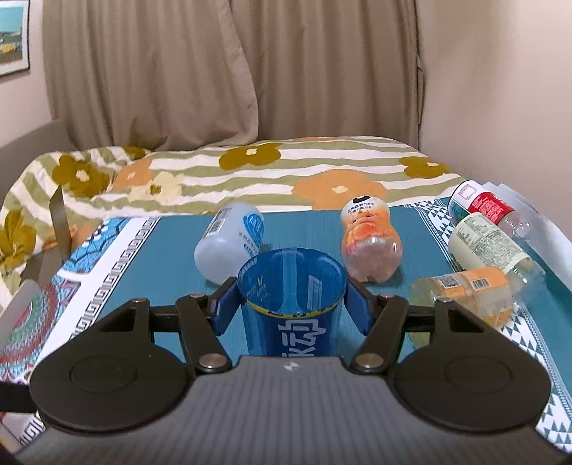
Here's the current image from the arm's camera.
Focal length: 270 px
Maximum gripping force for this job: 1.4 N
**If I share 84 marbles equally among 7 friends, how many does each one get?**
Each friend gets 12 marbles.

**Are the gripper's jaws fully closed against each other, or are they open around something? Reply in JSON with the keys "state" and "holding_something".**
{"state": "open", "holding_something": true}

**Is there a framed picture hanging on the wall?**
Yes, part of a framed picture can be seen on the wall at the upper left.

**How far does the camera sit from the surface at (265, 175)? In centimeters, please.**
~90.7 centimetres

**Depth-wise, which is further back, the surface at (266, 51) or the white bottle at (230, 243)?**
The surface at (266, 51)

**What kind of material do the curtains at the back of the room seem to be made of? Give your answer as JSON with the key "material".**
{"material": "fabric"}

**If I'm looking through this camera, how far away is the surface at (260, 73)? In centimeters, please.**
~118.6 centimetres

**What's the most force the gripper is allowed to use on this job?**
The gripper may use at most 1.4 N of force.

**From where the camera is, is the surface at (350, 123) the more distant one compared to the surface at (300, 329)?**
Yes

